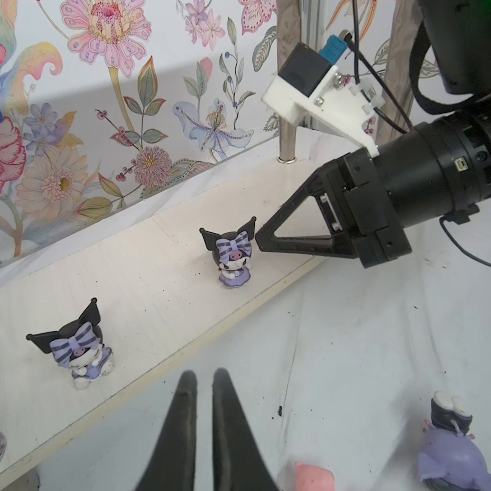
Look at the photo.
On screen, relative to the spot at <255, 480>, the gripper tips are higher.
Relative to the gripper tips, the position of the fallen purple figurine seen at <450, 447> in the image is lower.
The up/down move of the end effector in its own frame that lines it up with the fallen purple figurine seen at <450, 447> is 13.9 cm down.
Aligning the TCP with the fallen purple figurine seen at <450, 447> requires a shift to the right.
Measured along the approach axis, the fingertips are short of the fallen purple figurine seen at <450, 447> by 5.5 cm.
